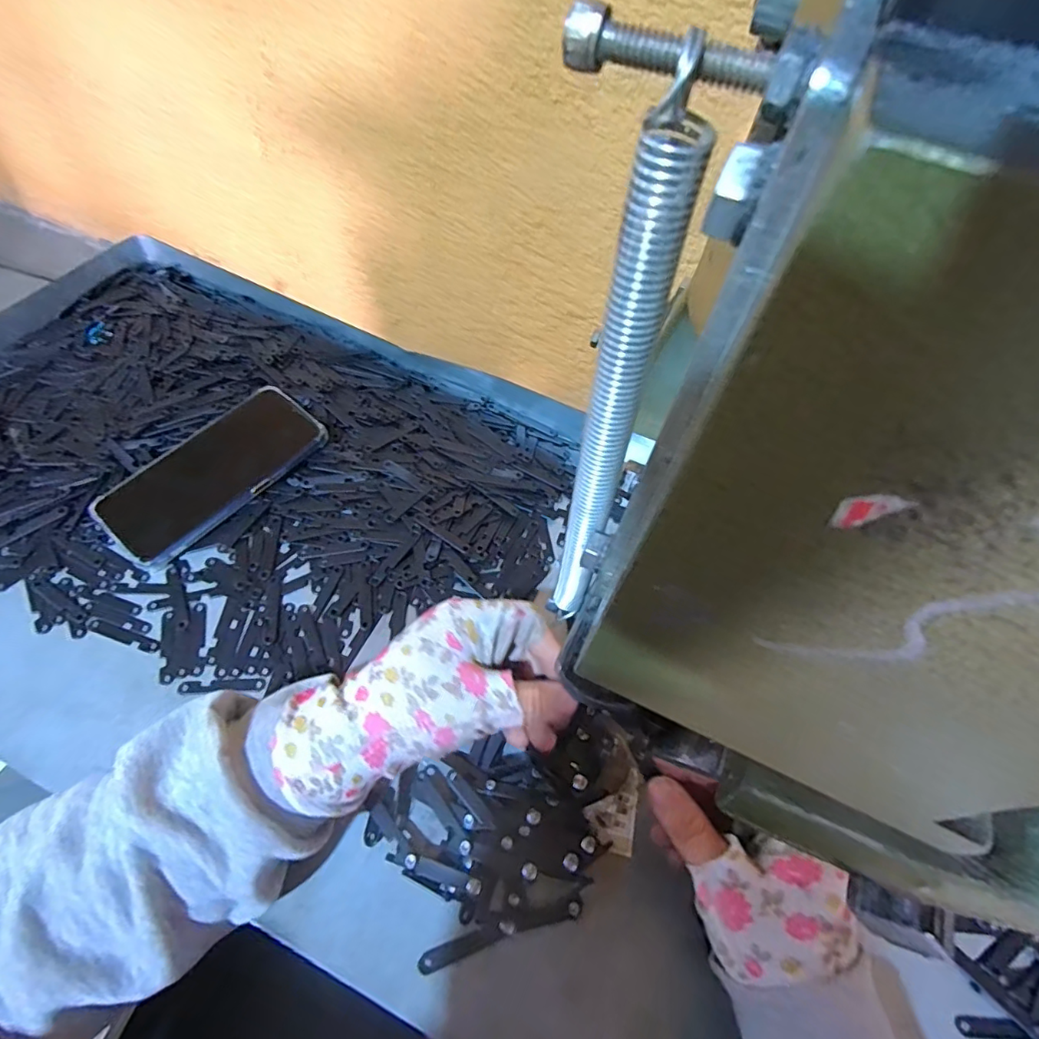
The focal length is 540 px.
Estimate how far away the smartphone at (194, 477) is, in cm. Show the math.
Edge pixels: (114, 547), (309, 413)
Actual size across the line of sight ≈ 18.3 cm
Size in the image = √((309 − 114)² + (547 − 413)²) = 237 px
Depth = focal length × actual size / size in the image = 540 × 18.3 / 237 = 41.7 cm
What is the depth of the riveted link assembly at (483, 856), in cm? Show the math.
Edge pixels: (367, 846), (627, 749)
Actual size across the line of sight ≈ 15.6 cm
Size in the image = √((627 − 367)² + (846 − 749)²) = 278 px
Depth = focal length × actual size / size in the image = 540 × 15.6 / 278 = 30.3 cm
